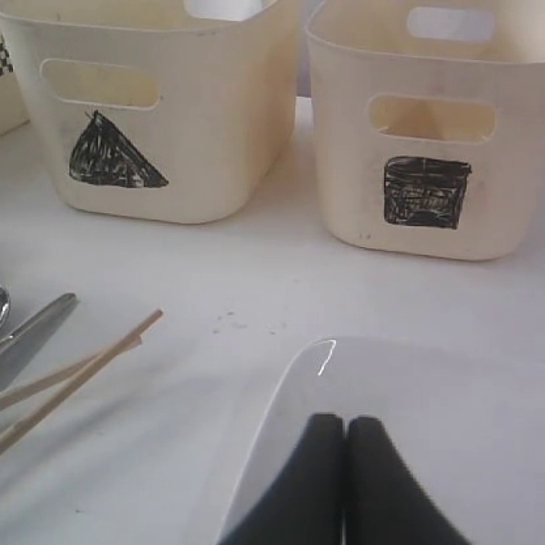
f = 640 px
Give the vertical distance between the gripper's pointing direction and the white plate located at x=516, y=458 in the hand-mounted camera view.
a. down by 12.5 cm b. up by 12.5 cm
a.
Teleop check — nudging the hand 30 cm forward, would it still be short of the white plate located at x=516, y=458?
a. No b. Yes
a.
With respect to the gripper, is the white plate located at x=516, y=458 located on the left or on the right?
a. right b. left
a.
